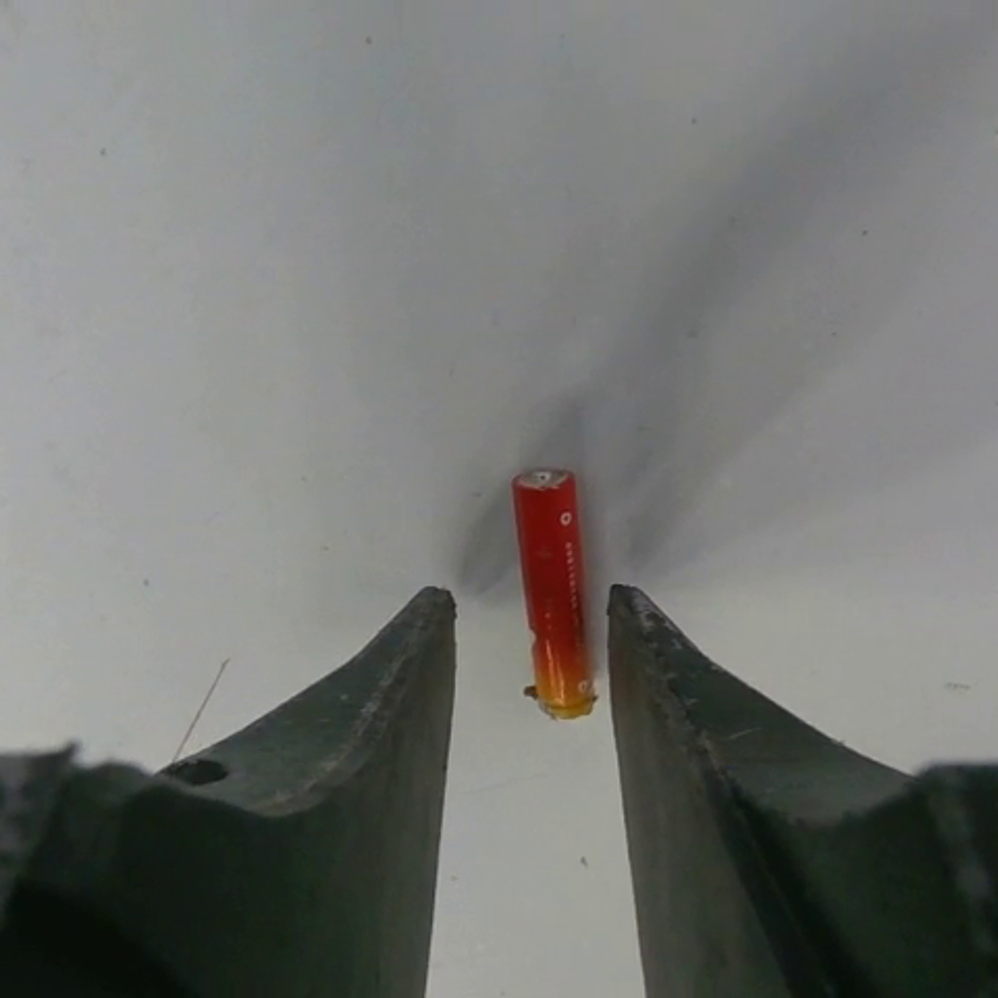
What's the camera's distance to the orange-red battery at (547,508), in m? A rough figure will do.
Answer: The camera is 0.14 m from the orange-red battery.
